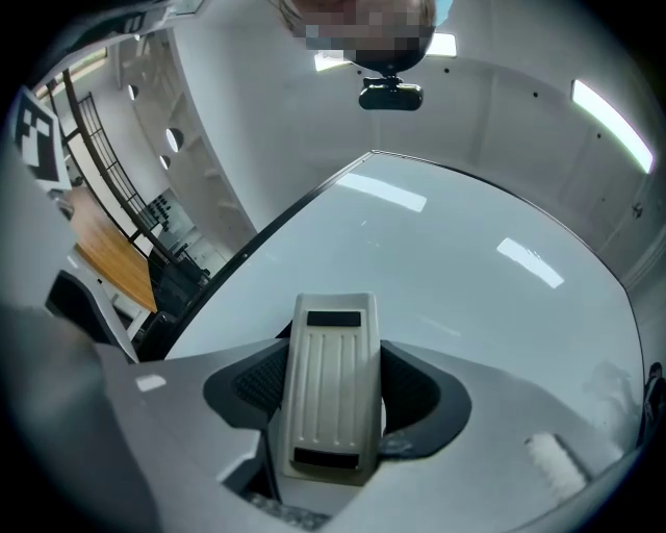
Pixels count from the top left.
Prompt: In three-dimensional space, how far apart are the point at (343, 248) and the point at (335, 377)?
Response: Approximately 11.9 centimeters.

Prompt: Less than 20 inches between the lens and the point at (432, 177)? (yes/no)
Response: yes

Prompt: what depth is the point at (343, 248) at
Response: Somewhere near 16.3 centimeters.

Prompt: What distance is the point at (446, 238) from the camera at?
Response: About 16.1 centimeters from the camera.

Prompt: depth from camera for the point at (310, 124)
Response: Depth: 175.3 centimeters.

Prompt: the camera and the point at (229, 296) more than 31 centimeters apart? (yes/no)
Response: no

